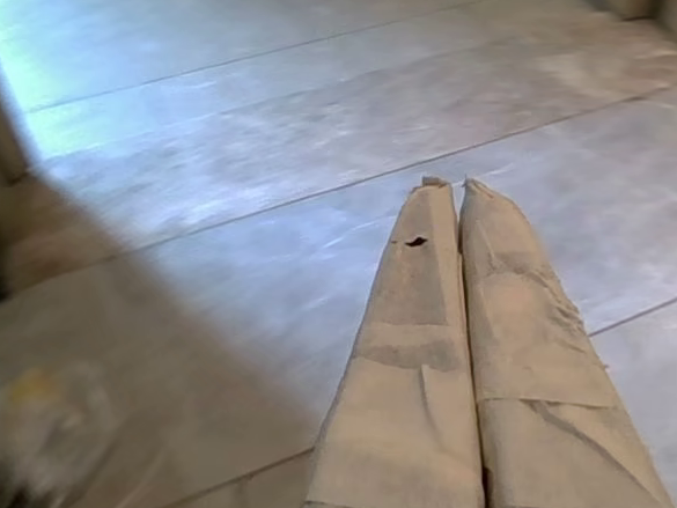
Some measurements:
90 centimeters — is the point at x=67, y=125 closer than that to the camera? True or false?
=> False
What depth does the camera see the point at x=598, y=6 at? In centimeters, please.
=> The depth is 143.4 centimeters.
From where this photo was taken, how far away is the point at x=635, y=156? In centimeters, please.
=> Maybe 113.2 centimeters.
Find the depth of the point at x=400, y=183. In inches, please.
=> I'd estimate 43.8 inches.
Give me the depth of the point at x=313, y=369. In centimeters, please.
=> Roughly 89.8 centimeters.
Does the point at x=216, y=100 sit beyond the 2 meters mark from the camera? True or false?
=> False
